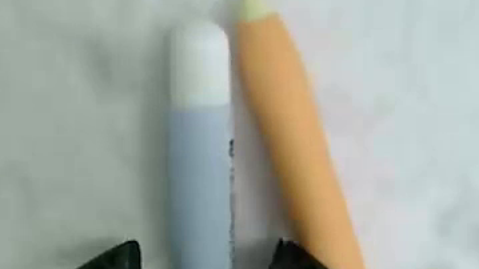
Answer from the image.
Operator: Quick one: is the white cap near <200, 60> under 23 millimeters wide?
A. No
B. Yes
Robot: B
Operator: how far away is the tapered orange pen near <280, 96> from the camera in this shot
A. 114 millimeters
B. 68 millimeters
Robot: A
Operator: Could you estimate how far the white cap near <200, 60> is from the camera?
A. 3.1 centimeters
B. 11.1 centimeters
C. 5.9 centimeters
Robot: B
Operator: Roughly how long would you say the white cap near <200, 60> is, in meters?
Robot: 0.016 meters.
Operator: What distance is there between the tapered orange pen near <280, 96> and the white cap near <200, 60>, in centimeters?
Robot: 1.7 centimeters.
